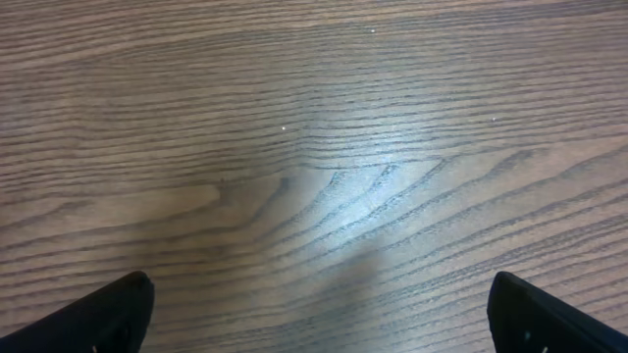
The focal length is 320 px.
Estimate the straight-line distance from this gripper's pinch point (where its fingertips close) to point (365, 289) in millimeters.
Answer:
93

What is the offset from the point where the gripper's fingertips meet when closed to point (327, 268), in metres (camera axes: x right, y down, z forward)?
(0.008, 0.017, 0.084)

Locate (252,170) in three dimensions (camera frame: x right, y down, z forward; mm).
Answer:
(-36, -4, 182)

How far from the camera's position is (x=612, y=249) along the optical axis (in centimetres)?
18.7

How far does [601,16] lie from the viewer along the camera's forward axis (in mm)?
201

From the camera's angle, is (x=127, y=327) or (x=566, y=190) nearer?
(x=127, y=327)

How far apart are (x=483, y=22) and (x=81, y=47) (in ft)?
0.80

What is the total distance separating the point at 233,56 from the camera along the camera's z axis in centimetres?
18.8

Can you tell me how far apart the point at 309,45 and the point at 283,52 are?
0.054 ft

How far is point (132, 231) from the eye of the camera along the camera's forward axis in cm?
17.6

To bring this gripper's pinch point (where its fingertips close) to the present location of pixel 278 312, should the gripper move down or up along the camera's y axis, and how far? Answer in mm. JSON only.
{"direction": "down", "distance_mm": 41}

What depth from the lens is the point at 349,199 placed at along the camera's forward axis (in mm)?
183

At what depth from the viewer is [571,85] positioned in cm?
19.6

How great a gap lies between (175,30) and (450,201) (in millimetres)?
191

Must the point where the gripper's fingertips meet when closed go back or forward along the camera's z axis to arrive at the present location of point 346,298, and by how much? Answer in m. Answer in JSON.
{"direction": "forward", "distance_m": 0.083}

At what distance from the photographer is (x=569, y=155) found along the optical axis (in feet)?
0.63

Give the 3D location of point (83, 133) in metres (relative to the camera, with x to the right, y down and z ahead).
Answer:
(-0.132, -0.025, 0.180)

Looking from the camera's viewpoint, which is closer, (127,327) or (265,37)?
(127,327)

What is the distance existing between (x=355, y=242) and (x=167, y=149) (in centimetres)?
12.0

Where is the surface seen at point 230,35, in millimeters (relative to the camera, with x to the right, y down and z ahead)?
(-51, -85, 189)

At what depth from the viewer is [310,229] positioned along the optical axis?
0.592 feet

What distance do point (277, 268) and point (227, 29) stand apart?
0.14m

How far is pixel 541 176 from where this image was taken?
0.19 meters

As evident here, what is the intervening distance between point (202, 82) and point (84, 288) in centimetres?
13.1
